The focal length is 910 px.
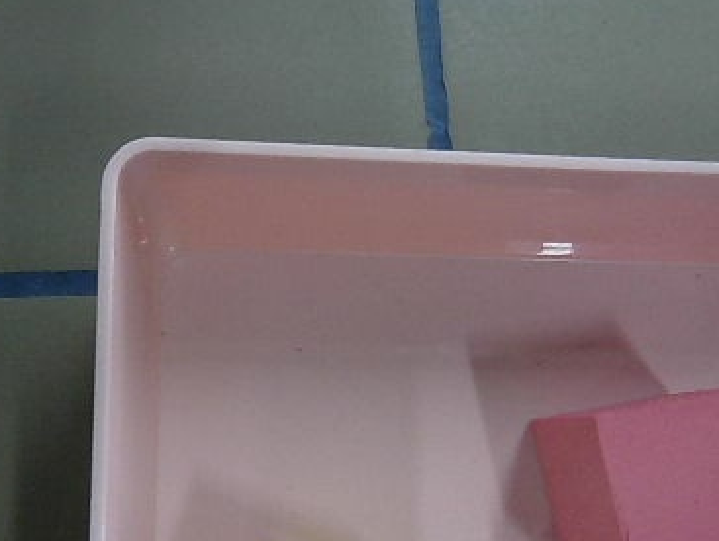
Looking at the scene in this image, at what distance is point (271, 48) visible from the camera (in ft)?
1.266

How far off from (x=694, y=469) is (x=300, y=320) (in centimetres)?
15.2

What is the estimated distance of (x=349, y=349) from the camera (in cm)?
36.4

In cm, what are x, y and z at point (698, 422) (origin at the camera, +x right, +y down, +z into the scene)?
(11.4, 5.2, 31.7)

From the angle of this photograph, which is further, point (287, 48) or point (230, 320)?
point (287, 48)

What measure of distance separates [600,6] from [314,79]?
0.131 metres

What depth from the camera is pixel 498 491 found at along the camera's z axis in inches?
14.26

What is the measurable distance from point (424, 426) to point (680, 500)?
0.098 metres

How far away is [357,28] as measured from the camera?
393 mm

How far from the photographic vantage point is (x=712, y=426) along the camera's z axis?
0.318 m

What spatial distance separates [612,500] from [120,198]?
0.188m

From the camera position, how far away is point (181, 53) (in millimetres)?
379

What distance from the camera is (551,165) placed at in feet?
0.937

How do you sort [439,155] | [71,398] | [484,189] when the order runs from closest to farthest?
[439,155]
[484,189]
[71,398]

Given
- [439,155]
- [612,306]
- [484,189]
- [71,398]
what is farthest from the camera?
[612,306]

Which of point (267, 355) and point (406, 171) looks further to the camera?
point (267, 355)

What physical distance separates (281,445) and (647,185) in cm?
16.3

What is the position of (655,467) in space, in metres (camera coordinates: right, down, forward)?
(0.099, 0.066, 0.311)

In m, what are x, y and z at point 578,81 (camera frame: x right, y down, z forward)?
(0.094, -0.081, 0.404)

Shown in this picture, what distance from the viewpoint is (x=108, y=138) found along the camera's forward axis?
1.206 feet

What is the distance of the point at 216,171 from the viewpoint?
11.12 inches

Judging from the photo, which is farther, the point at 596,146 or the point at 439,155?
the point at 596,146

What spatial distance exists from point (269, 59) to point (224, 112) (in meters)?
0.030
